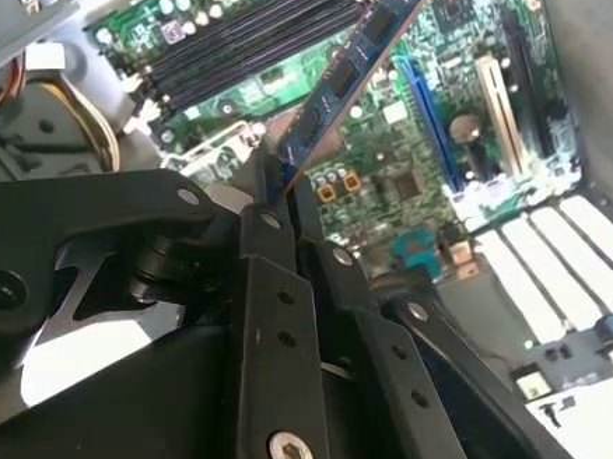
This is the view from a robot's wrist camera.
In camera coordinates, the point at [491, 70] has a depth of 33.7 cm.
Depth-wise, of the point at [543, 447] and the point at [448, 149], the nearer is the point at [543, 447].
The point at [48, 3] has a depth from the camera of 27.6 cm.
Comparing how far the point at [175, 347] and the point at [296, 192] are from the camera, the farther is the point at [296, 192].
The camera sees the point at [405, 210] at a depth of 39.9 cm.
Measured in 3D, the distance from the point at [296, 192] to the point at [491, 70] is 24.0 cm.
